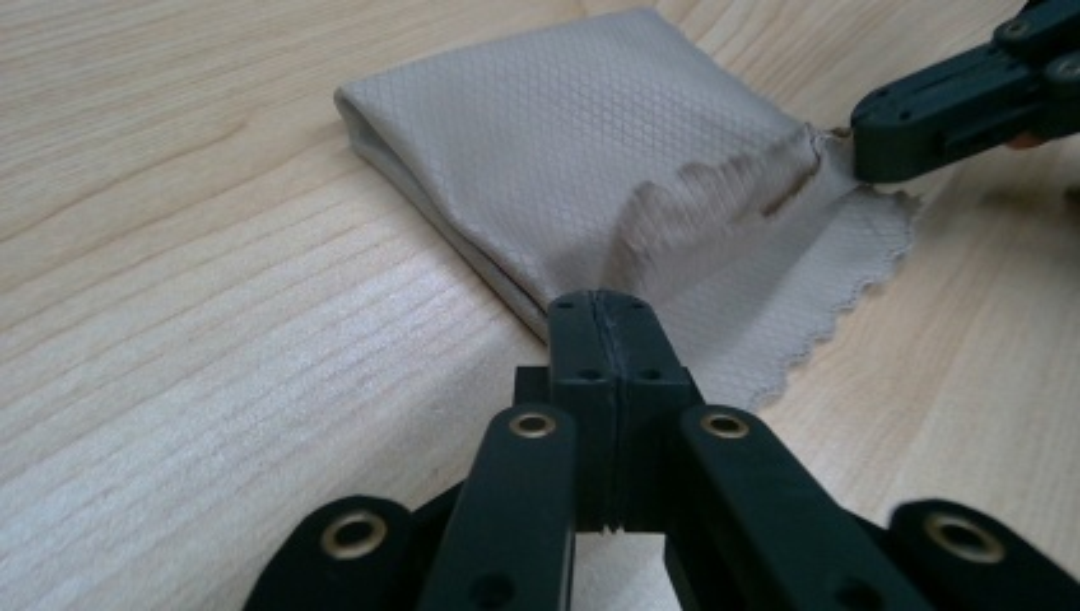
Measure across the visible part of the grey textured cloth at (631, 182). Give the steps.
Real span ≈ 12.1 cm
Endpoints: (485, 46), (809, 348)
Apparent span = √((809 − 485)² + (348 − 46)²) = 443 px
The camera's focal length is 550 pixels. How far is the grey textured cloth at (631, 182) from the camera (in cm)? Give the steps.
Distance = focal length × real span ÷ apparent span = 550 × 12.1 ÷ 443 = 15.0 cm
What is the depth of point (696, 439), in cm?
6.6
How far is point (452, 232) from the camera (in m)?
0.131
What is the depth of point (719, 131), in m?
0.160
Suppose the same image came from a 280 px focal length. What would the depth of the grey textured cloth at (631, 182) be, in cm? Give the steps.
Distance = focal length × real span ÷ apparent span = 280 × 12.1 ÷ 443 = 7.6 cm
